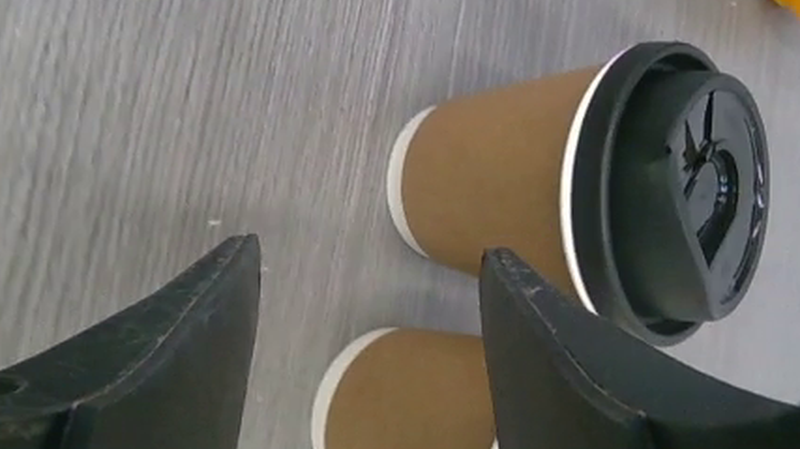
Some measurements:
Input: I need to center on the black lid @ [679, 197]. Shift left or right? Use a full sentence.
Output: Relative to the end effector, the black lid @ [679, 197] falls on the right.
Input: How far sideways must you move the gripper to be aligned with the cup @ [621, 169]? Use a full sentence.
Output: Measured sideways from the fingers, the position of the cup @ [621, 169] is 6.5 cm to the right.
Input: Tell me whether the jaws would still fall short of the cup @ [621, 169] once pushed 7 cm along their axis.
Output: No.
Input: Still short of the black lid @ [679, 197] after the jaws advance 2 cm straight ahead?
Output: Yes.
